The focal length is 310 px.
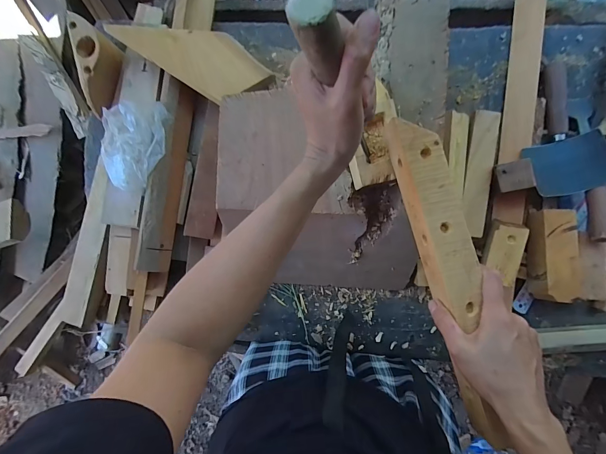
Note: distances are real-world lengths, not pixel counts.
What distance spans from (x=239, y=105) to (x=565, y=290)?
1.909 feet

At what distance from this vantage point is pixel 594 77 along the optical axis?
551 millimetres

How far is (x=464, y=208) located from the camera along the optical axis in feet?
1.780

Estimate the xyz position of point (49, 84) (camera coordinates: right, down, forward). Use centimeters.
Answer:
(-76.9, -43.3, 94.4)

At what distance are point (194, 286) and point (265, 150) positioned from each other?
250 mm

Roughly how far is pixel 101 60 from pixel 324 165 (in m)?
0.521

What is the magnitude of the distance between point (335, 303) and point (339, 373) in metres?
0.239

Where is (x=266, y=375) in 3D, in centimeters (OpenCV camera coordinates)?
(-5.2, 21.0, 44.0)

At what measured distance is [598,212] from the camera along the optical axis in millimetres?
498

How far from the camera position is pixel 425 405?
43.5cm

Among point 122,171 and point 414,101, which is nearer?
point 414,101

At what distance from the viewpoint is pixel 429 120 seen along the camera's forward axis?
429 millimetres

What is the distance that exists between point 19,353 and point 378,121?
1520 millimetres

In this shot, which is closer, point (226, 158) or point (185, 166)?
point (226, 158)

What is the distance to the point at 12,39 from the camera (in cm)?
92.6

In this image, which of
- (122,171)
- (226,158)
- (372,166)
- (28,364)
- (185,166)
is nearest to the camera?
(372,166)

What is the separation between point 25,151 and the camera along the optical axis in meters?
1.029

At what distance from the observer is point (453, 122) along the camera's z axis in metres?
0.528

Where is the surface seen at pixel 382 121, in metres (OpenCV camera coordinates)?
(0.104, -0.138, 0.405)

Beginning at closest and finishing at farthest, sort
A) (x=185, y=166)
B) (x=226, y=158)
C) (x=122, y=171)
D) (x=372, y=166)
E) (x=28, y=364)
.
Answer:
(x=372, y=166), (x=226, y=158), (x=122, y=171), (x=185, y=166), (x=28, y=364)

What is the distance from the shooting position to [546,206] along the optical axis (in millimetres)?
567

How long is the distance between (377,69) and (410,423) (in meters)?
0.465

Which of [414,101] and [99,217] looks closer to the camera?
[414,101]
